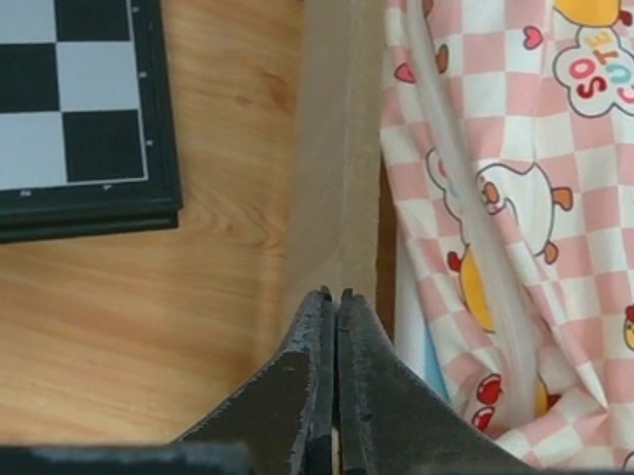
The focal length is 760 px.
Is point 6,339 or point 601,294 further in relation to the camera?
point 6,339

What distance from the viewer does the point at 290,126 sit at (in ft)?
1.384

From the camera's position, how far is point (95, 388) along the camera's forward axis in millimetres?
362

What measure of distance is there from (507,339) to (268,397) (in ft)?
0.676

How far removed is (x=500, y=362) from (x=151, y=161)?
0.185m

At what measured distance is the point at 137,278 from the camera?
381 millimetres

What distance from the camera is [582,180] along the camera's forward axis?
0.288 metres

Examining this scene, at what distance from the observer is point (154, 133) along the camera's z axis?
363mm

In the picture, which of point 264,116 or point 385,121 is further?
point 264,116

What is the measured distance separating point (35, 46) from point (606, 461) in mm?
306

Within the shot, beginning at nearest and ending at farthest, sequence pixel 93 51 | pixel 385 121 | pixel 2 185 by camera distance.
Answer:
pixel 385 121
pixel 2 185
pixel 93 51

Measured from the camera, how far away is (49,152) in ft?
1.142

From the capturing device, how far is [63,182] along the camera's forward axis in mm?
346

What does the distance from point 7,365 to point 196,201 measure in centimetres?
12.0

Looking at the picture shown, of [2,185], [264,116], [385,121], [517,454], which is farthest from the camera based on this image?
[264,116]

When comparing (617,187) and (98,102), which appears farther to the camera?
(98,102)

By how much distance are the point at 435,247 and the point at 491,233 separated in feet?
0.080

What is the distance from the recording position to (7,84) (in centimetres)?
35.1

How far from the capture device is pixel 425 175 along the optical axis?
0.295 m

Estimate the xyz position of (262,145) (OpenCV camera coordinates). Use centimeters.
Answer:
(-2.9, -5.0, 41.5)

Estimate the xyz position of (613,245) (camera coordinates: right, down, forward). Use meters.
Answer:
(0.113, 0.003, 0.282)

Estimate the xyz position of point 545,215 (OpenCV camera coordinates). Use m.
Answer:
(0.087, -0.008, 0.283)

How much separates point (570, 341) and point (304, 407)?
202 millimetres
